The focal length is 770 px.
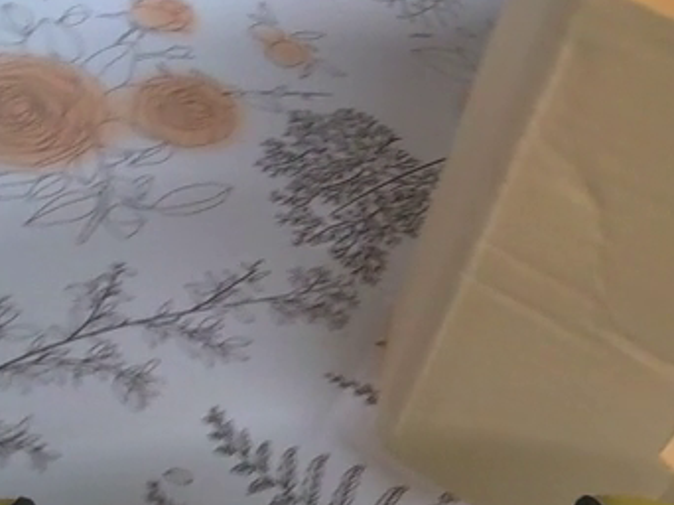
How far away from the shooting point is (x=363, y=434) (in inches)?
6.56

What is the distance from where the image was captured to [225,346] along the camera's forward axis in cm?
16.9

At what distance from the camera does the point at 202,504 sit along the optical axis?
14.7 cm

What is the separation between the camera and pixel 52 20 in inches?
8.27

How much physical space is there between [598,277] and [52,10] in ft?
0.560

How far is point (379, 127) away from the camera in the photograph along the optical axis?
0.740 ft

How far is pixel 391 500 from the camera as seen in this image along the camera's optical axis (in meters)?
0.160

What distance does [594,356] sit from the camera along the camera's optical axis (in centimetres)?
12.1

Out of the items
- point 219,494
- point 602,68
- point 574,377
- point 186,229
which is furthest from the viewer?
point 186,229

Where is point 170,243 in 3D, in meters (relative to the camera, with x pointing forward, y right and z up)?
(0.180, -0.039, 0.002)

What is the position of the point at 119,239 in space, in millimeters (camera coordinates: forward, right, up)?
(176, -51, 3)

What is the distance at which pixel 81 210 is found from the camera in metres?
0.177

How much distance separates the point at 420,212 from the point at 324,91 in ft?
0.158

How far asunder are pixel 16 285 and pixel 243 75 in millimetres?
93

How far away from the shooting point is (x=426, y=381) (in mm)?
142

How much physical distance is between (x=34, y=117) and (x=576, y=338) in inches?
5.51

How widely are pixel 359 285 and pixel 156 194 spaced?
0.179 feet

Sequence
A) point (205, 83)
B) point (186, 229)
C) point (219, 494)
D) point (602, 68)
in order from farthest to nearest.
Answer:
point (205, 83) → point (186, 229) → point (219, 494) → point (602, 68)

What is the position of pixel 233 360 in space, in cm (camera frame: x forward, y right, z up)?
(16.7, -2.3, -2.3)

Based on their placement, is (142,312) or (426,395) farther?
(142,312)

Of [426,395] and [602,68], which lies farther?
[426,395]

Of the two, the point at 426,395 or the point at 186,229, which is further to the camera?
the point at 186,229

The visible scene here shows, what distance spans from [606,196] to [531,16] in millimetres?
27
